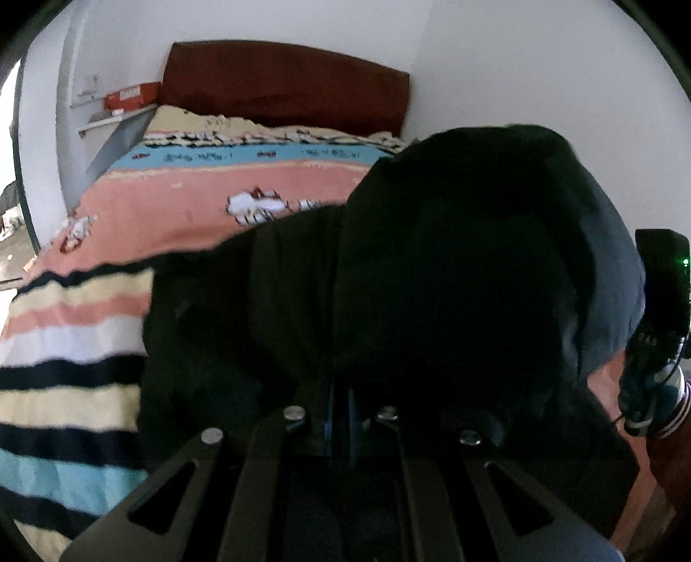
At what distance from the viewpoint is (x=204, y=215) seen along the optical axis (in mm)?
460

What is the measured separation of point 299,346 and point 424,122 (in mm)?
1679

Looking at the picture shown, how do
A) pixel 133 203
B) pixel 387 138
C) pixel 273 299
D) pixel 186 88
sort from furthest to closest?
pixel 387 138, pixel 186 88, pixel 133 203, pixel 273 299

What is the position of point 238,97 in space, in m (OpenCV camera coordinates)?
(-0.546, -1.021, 1.042)

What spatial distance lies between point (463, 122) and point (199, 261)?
4.730 ft

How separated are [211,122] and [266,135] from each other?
32.7 centimetres

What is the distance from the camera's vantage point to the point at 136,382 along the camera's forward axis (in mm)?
193

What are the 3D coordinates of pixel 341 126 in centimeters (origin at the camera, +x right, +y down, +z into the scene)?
(-0.2, -98.3, 136.2)

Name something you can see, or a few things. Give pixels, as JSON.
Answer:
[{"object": "black garment", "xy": [453, 268]}]

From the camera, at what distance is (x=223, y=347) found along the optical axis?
6.85 inches

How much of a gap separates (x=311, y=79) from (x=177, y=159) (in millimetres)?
916

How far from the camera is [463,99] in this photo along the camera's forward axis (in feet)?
3.40

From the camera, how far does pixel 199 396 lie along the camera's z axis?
0.16 m

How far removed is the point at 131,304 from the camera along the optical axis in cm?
25.3

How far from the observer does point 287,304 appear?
0.19m

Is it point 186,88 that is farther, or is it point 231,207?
point 186,88

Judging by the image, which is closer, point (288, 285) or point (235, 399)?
point (235, 399)

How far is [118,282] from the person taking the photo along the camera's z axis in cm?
26.9
